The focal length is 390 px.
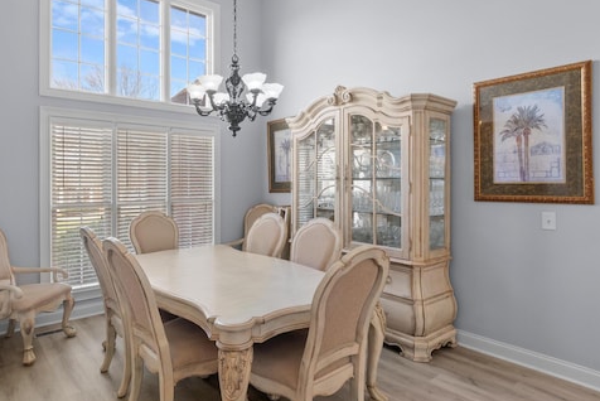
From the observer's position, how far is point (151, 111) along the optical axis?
428cm

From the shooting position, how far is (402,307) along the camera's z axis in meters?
3.18

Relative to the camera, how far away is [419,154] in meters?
3.10

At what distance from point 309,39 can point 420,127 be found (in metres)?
2.23

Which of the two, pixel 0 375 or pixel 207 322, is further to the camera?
pixel 0 375

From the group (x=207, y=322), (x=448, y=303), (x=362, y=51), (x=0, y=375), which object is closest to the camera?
(x=207, y=322)

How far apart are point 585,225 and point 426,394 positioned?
5.04 feet

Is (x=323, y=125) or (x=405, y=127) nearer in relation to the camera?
(x=405, y=127)

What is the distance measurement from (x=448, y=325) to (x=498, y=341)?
36 centimetres

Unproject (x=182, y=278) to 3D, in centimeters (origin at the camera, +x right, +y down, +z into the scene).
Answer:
(-75, 49, 246)

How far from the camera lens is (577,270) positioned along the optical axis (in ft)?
9.24

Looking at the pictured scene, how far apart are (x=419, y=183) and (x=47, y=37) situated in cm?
364

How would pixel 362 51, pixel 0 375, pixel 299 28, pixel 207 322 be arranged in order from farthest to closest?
1. pixel 299 28
2. pixel 362 51
3. pixel 0 375
4. pixel 207 322

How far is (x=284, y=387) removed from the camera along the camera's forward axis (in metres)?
1.87

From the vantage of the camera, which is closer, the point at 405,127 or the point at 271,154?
the point at 405,127

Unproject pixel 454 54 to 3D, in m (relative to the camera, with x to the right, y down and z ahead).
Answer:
(1.29, -1.23, 3.37)

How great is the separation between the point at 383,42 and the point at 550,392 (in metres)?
3.11

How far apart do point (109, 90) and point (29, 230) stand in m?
1.60

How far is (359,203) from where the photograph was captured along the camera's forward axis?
3.54 meters

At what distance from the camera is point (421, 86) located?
11.8ft

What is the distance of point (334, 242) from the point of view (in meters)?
2.90

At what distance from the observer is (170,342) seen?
6.87 ft

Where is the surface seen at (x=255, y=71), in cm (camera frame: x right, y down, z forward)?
(-62, -177, 527)
